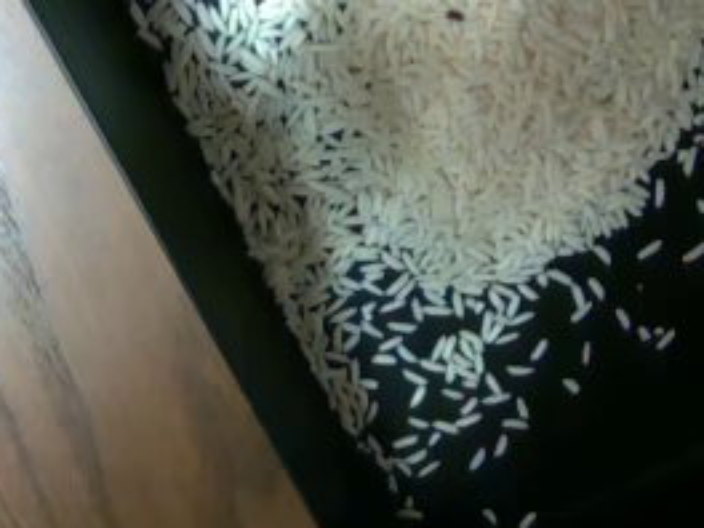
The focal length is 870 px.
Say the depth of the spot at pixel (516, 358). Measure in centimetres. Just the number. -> 21.4
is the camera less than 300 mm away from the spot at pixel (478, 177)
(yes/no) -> yes
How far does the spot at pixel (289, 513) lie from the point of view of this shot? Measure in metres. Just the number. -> 0.226
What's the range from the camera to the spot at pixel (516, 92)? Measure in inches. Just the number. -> 7.4
